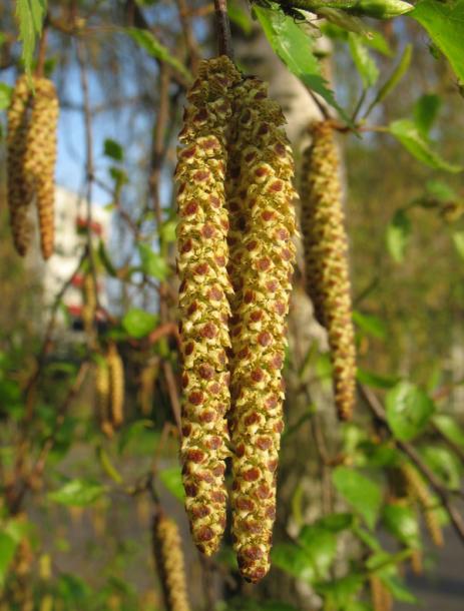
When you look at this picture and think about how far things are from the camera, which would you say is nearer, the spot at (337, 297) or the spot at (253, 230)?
It's the spot at (253, 230).
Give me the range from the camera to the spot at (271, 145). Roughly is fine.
It's about 113 mm away.
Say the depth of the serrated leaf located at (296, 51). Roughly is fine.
That's 119 mm.
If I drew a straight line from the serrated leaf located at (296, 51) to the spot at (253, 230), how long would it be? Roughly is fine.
Around 22 mm.
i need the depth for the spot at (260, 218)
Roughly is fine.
Its depth is about 111 mm.
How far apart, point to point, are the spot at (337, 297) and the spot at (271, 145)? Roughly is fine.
It comes to 42 mm.
